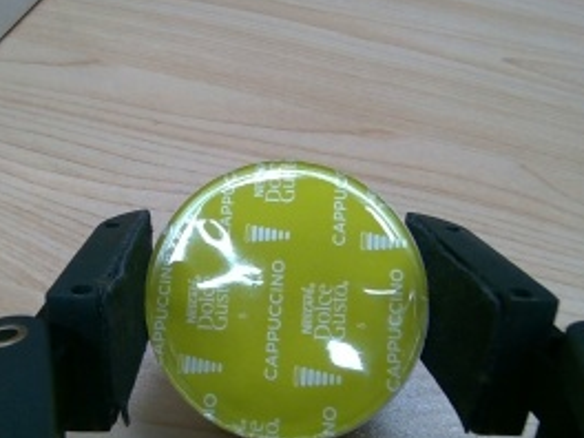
### How far back from the lens is the surface at [474, 405] in centimetres? A rough figure will do.
8 cm

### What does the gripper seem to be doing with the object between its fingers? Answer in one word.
Grasping

### Estimate the distance from the camera to the green capsule at [288, 299]. I need it in centimetres. A rough figure will do.
8 cm

### Need depth of the surface at [286, 436] from the camera. I need it in centimetres. A rough figure will do.
8 cm

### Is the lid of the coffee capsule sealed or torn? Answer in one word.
Sealed

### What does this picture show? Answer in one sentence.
A black two-fingered gripper has a yellow-green Nescafé Dolce Gusto cappuccino capsule between its jaws, above a light wood-grain surface.

